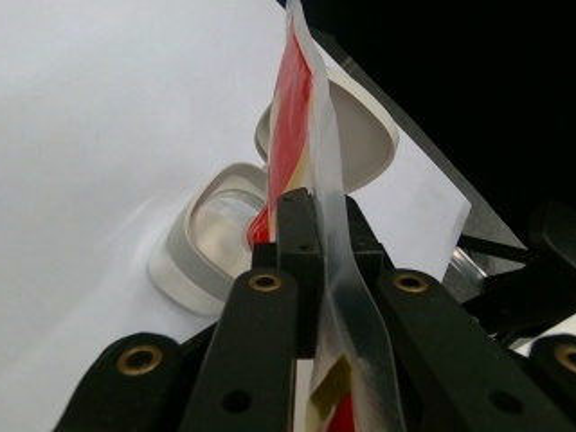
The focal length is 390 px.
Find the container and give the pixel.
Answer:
(202,243)

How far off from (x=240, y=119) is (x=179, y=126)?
0.210ft

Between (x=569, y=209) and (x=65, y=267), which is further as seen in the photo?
(x=569, y=209)

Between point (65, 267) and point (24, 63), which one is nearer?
point (65, 267)

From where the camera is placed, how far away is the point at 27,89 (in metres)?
0.29

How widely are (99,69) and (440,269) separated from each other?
15.85 inches

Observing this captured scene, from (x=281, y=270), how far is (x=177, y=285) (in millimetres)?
231

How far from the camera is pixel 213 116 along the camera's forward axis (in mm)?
370

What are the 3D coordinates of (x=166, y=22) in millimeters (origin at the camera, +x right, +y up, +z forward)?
(-120, 191, 379)

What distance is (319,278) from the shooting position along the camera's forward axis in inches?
3.47

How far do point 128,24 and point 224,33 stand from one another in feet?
0.32

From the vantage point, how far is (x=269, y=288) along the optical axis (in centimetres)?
7.6

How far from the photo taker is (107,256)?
0.921 feet

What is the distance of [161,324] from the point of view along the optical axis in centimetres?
28.3

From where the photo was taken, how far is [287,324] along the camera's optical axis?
0.213 ft

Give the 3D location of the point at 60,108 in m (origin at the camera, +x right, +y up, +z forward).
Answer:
(-0.180, 0.085, 0.300)

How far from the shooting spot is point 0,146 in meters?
0.27

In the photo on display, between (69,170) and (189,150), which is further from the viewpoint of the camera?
(189,150)
